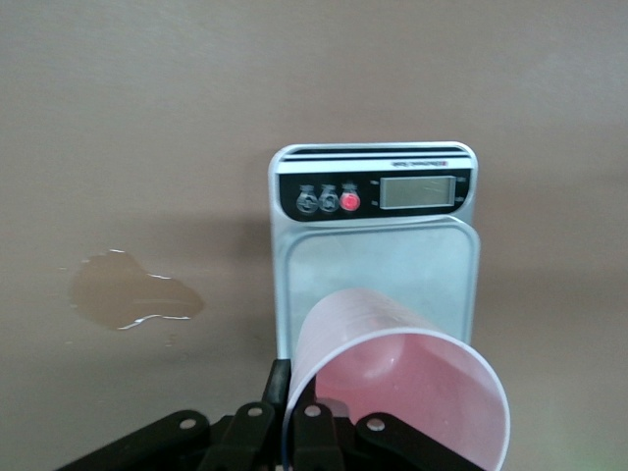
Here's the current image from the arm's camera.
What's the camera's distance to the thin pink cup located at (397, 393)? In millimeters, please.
197 mm.

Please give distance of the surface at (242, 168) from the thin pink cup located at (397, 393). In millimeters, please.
170 mm.

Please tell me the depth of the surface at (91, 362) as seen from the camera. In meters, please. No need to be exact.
0.27 m.

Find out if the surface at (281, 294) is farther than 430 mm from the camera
Nope.

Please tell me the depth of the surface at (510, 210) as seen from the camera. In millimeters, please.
309 mm.

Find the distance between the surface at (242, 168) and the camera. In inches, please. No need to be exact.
10 in.

